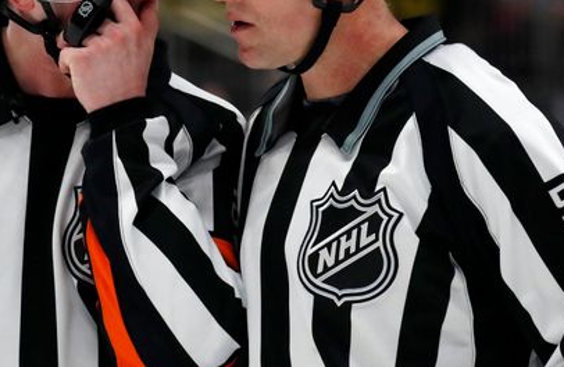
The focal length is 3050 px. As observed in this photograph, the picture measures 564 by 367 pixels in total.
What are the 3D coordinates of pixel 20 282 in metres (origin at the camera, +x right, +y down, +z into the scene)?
(-0.48, 0.18, 5.55)

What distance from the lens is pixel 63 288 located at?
5522mm

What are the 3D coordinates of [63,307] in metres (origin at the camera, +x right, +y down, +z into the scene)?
(-0.40, 0.23, 5.52)

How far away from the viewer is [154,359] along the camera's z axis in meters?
5.13

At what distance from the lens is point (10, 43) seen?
5.80 meters

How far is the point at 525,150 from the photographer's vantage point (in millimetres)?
4653

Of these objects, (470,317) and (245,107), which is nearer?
(470,317)

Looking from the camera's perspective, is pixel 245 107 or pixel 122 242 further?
pixel 245 107

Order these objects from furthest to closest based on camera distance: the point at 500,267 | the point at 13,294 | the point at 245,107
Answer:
the point at 245,107
the point at 13,294
the point at 500,267

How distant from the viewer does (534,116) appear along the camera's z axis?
15.7 feet

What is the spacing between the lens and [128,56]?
5.29m

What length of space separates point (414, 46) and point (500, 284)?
0.57 m

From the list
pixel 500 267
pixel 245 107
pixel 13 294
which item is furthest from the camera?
pixel 245 107

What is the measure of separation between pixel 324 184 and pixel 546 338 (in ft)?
1.98

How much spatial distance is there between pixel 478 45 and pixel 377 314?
10953 mm

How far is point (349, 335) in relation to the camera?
490cm

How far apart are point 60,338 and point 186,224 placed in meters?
0.51

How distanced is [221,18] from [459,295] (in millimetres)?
10651

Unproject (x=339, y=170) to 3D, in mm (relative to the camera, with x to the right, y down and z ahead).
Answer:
(96, -22, 5068)

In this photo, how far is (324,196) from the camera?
506 cm

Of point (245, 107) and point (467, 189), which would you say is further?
point (245, 107)

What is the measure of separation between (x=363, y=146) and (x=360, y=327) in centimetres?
33

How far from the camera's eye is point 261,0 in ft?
17.1
